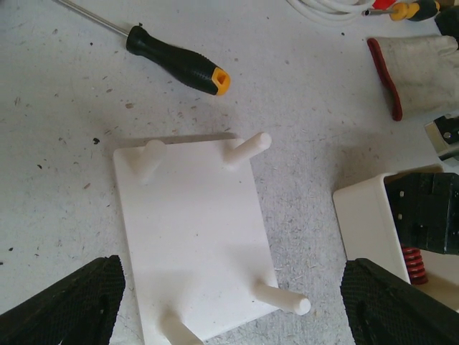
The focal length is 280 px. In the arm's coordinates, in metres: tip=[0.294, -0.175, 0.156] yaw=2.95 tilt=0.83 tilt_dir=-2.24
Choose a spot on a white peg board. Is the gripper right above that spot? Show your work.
White peg board: pixel (193, 237)
Going straight down, the gripper lands at: (157, 263)
Error right in the image ≈ 0.027 m
Error up in the image ≈ 0.019 m
Image right, in the arm's axes = (cos(yaw), sin(yaw)) = (cos(2.95), sin(2.95)) = (-0.982, 0.190)
Image up, in the arm's axes = (-sin(yaw), cos(yaw)) = (-0.190, -0.982)
Move = error right * image right + error up * image up = 0.027 * (-0.982, 0.190) + 0.019 * (-0.190, -0.982) = (-0.030, -0.014) m
New position = tip + move = (0.294, -0.175) + (-0.030, -0.014) = (0.264, -0.189) m
Distance to move = sqrt((-0.030)^2 + (-0.014)^2) = 0.033 m
Lined up (within 0.02 m)? 0.033 >= 0.02, so no
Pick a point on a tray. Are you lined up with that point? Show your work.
Tray: pixel (363, 223)
Going straight down, the gripper lands at: (157, 263)
Error right in the image ≈ 0.203 m
Error up in the image ≈ 0.037 m
Image right, in the arm's axes = (cos(yaw), sin(yaw)) = (cos(2.95), sin(2.95)) = (-0.982, 0.190)
Image up, in the arm's axes = (-sin(yaw), cos(yaw)) = (-0.190, -0.982)
Move = error right * image right + error up * image up = 0.203 * (-0.982, 0.190) + 0.037 * (-0.190, -0.982) = (-0.206, 0.002) m
New position = tip + move = (0.294, -0.175) + (-0.206, 0.002) = (0.088, -0.173) m
Distance to move = sqrt((-0.206)^2 + 0.002^2) = 0.206 m
Lined up (within 0.02 m)? 0.206 >= 0.02, so no
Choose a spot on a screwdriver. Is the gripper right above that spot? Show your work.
Screwdriver: pixel (179, 61)
Going straight down, the gripper lands at: (157, 263)
Error right in the image ≈ 0.005 m
Error up in the image ≈ 0.171 m
Image right, in the arm's axes = (cos(yaw), sin(yaw)) = (cos(2.95), sin(2.95)) = (-0.982, 0.190)
Image up, in the arm's axes = (-sin(yaw), cos(yaw)) = (-0.190, -0.982)
Move = error right * image right + error up * image up = 0.005 * (-0.982, 0.190) + 0.171 * (-0.190, -0.982) = (-0.037, -0.167) m
New position = tip + move = (0.294, -0.175) + (-0.037, -0.167) = (0.257, -0.342) m
Distance to move = sqrt((-0.037)^2 + (-0.167)^2) = 0.171 m
Lined up (within 0.02 m)? 0.171 >= 0.02, so no
